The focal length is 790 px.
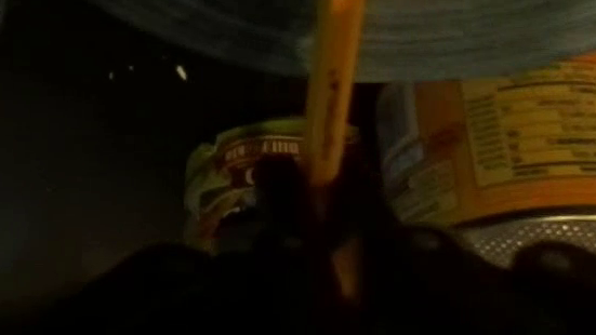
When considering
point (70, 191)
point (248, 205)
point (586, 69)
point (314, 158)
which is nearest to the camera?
point (314, 158)

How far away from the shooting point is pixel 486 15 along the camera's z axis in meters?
0.158

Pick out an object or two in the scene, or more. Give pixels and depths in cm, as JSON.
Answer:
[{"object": "orange label", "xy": [546, 147], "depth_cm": 21.4}]

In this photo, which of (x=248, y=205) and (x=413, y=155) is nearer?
(x=413, y=155)

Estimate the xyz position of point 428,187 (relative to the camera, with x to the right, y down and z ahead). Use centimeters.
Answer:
(3.5, 0.5, 22.4)

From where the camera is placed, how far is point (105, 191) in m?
0.331

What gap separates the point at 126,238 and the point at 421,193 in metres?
0.190

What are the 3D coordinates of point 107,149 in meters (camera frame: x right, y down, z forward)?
(-0.073, -0.007, 0.299)

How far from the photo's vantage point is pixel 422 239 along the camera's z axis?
132mm

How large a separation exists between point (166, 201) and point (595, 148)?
0.598 ft

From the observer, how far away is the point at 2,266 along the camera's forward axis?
41.0cm

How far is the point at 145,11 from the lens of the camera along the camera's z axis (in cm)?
15.2

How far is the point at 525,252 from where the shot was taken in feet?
0.430

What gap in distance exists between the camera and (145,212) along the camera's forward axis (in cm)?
34.9

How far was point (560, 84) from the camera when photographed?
8.78 inches

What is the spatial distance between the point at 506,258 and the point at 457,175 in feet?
0.081

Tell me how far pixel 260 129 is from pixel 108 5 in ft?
0.422

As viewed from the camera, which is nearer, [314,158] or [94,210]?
[314,158]
